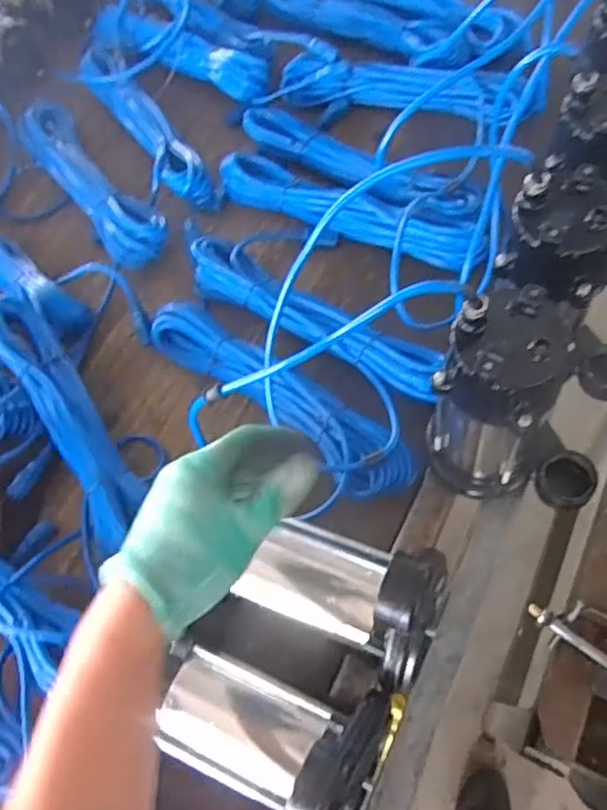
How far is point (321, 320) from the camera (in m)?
0.693
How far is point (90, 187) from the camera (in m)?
0.811
